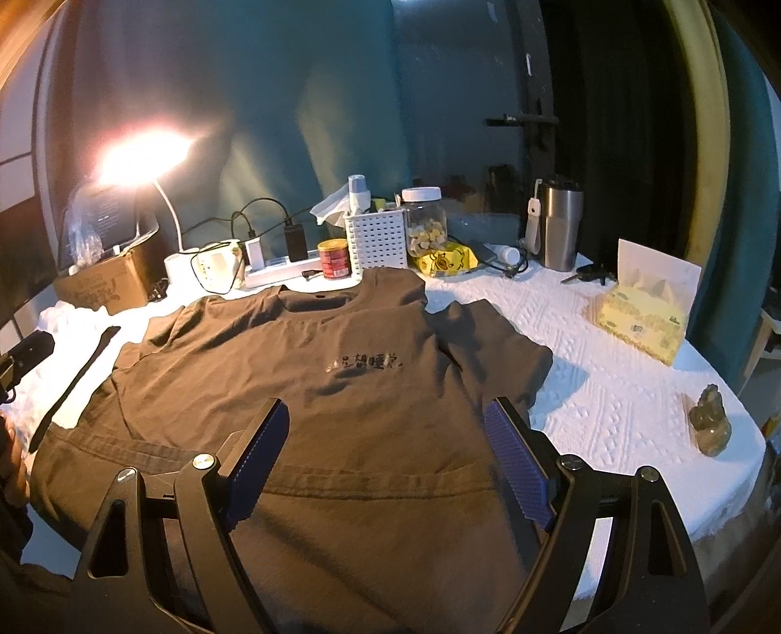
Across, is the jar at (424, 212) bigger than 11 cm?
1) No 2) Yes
1) No
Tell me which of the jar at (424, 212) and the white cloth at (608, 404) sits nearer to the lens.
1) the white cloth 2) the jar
1) the white cloth
